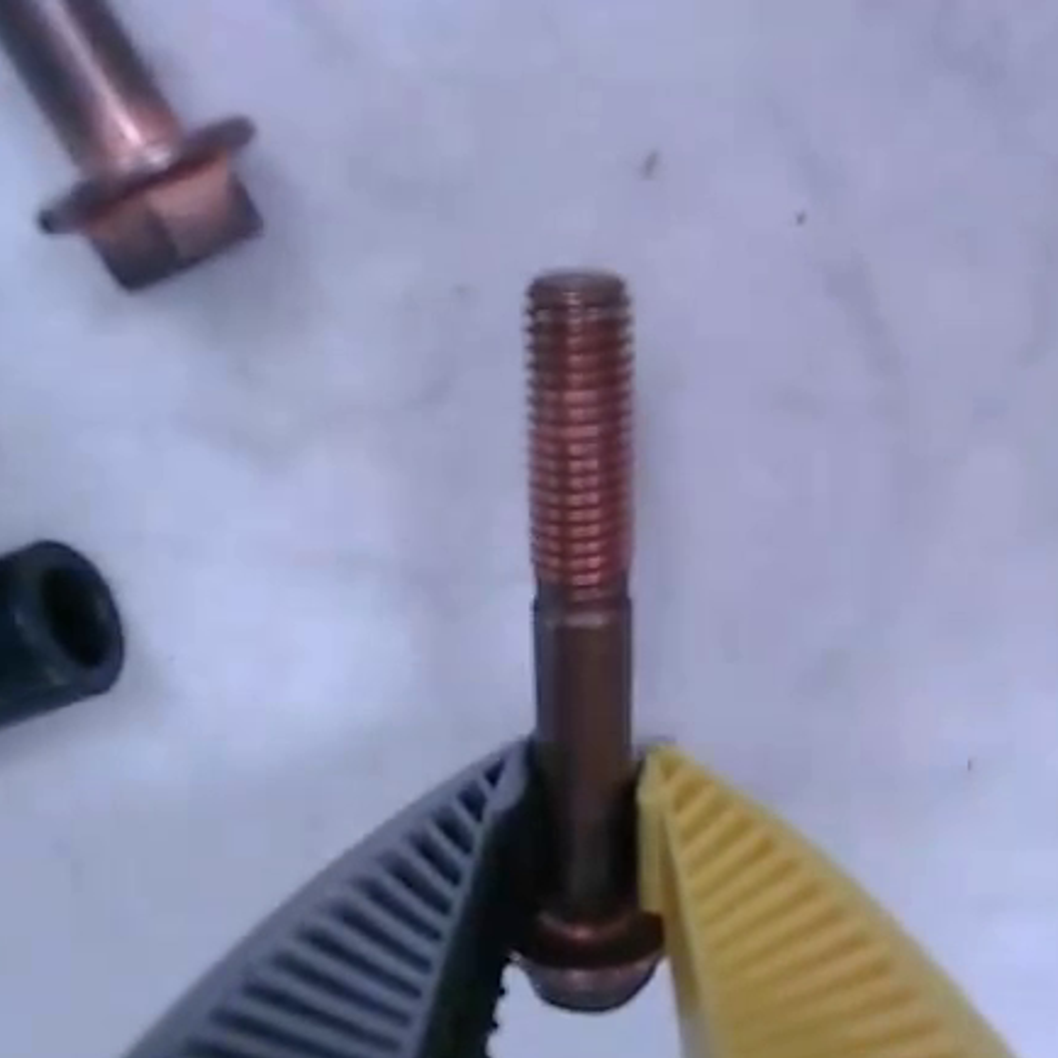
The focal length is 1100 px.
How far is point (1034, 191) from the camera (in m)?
0.12
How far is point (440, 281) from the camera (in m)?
0.12
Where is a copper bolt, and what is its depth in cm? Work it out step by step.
Location: (593, 951)
Edge pixels: (589, 1010), (597, 274)
Size in pixels = √((597 - 589)² + (1010 - 274)²) = 736 px
True size ≈ 7.6 cm
Depth = focal length × true size / size in pixels = 1100 × 7.6 / 736 = 11.4 cm
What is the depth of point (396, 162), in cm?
11.2
